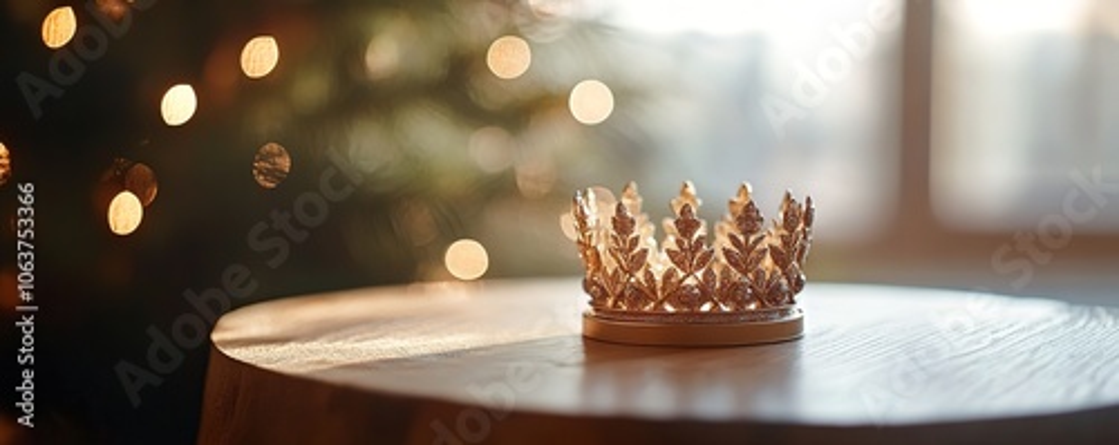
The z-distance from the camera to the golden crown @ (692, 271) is 1.38 metres.
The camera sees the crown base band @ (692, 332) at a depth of 1.34 metres.
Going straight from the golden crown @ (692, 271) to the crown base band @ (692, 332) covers 0.05 metres.
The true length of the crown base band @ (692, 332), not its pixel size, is 0.15 metres.
